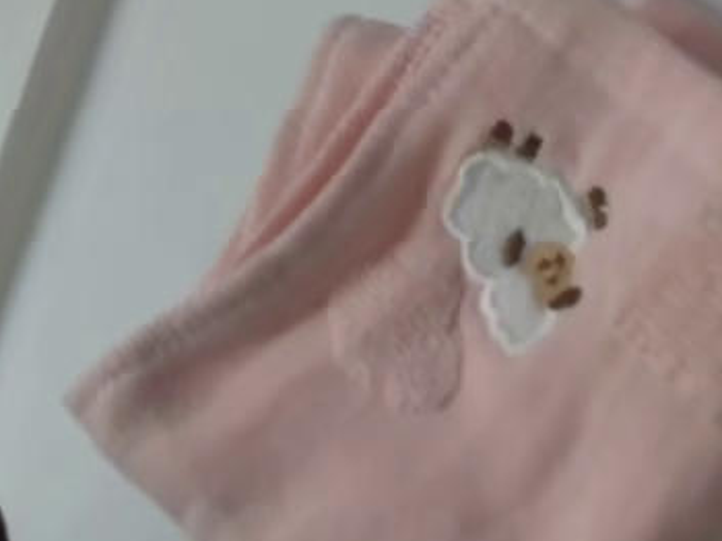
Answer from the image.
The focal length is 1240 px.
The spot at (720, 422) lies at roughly 181 millimetres from the camera.
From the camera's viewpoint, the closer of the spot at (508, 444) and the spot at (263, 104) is the spot at (508, 444).
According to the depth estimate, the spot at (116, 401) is 240 millimetres from the camera.
